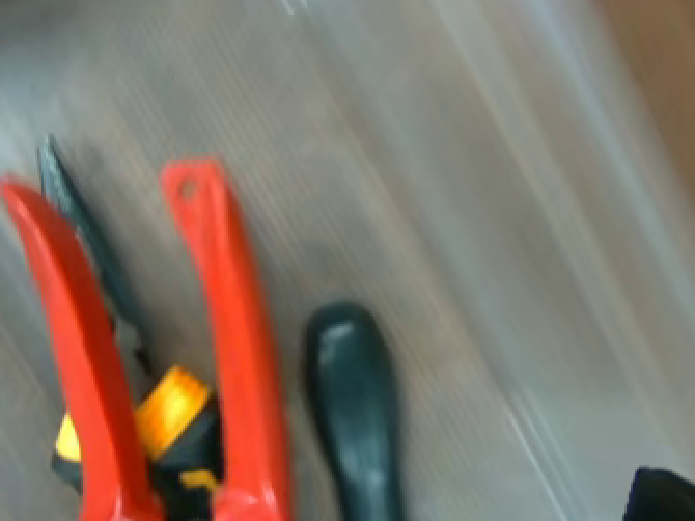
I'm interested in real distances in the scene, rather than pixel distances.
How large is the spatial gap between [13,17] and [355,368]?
0.391 feet

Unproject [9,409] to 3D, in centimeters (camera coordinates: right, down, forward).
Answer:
(-8.9, 3.9, 17.1)

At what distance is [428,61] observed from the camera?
0.165 metres

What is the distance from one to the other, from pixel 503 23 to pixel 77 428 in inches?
5.27

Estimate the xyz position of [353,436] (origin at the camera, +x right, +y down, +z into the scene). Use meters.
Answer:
(0.001, 0.043, 0.165)

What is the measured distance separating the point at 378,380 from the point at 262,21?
9.2cm

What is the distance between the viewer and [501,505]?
18.2cm

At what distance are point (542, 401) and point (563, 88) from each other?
7.9 cm

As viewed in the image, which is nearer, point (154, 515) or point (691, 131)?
point (154, 515)

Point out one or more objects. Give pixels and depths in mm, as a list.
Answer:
- red-handled pliers [247,401]: 148 mm

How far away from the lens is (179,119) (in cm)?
16.3

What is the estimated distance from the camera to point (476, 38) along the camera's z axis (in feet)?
0.540

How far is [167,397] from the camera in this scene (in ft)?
0.504

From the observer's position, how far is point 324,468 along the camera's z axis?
0.178 m

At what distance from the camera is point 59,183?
0.530 feet

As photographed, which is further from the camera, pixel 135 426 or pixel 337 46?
pixel 337 46

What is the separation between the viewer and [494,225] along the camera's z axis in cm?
17.1

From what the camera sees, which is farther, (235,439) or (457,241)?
(457,241)
